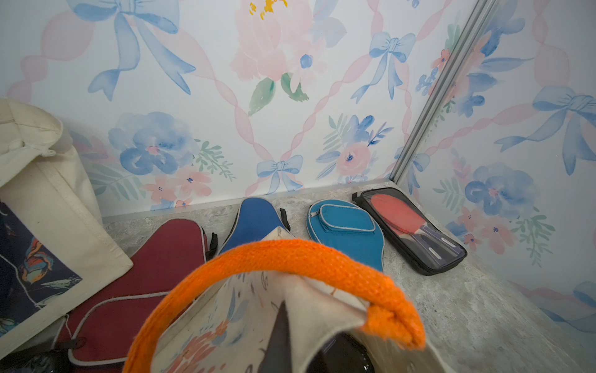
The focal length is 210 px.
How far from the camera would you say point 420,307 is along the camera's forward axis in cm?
42.8

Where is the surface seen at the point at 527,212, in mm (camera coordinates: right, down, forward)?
(592, 52, 528)

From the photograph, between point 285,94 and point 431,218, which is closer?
point 285,94

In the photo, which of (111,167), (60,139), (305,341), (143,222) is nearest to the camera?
(305,341)

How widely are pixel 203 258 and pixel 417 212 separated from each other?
0.569m

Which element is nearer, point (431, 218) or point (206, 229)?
point (206, 229)

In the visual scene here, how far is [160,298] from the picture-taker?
0.315 metres

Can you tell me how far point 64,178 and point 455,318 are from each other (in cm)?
71.2

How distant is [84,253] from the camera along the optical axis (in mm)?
304

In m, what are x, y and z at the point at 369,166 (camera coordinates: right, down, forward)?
(0.277, -0.080, 0.763)

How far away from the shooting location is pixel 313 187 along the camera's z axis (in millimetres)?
708

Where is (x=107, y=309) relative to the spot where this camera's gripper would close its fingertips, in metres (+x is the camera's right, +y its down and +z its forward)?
(-0.263, 0.107, 0.199)

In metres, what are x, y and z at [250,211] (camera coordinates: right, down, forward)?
(-0.103, 0.047, 0.497)

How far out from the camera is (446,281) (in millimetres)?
490

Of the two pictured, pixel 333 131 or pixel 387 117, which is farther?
pixel 387 117

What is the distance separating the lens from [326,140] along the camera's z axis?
0.615 meters

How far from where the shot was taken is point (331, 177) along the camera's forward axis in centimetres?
71.0

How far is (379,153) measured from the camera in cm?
74.3

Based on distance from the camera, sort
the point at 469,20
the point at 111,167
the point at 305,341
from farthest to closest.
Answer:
the point at 469,20 → the point at 111,167 → the point at 305,341

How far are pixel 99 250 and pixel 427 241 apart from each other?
0.651 m

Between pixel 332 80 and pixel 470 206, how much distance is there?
0.552 meters

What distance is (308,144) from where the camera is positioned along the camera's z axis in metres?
0.596

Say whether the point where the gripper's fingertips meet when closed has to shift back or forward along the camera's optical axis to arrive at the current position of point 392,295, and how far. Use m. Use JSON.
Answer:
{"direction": "back", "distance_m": 0.018}

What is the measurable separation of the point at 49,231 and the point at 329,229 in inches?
18.61

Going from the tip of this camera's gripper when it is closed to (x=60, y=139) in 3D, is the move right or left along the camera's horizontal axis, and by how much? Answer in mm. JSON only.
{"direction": "left", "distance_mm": 308}

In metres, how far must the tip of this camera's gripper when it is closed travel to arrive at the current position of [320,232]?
0.412

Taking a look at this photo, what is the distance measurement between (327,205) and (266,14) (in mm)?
405
